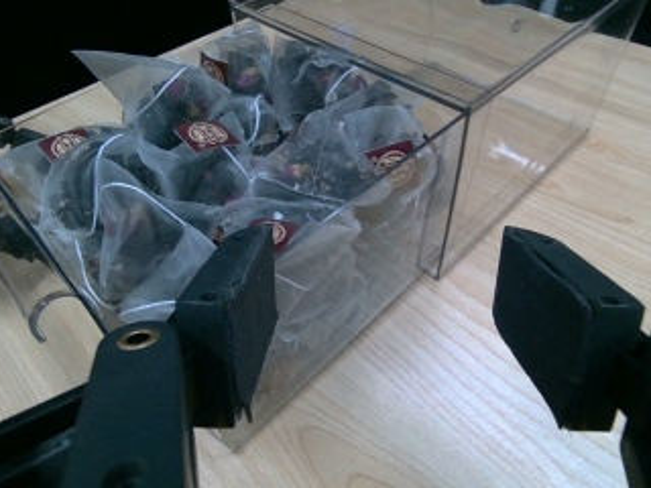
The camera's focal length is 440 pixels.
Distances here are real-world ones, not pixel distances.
Q: How far is pixel (13, 242) from pixel (271, 381)? Roughly is fine. Spell it out.
A: Seventeen centimetres
Q: What's the z-distance of pixel (161, 86) from the camera? Roughly is fine. Spell it out.
A: Nineteen centimetres
Q: What distance is pixel (271, 381) from the camera at? Roughly is fine. Spell it out.
A: Eighteen centimetres
Q: How far back from the lens is pixel (275, 362)? Roughly is fine. Spell it out.
A: Eighteen centimetres
Q: closer to camera: pixel (74, 265) or pixel (430, 377)?
A: Pixel (74, 265)
Q: is the camera less than 39 centimetres away from pixel (64, 206)
(yes/no)
A: Yes
Q: What depth does the camera see pixel (13, 242) at? Roughly is fine. Spell it out.
A: Twenty-five centimetres
Q: distance from pixel (64, 206) to pixel (275, 362)? Roughly is fine. Spell it out.
A: Ten centimetres
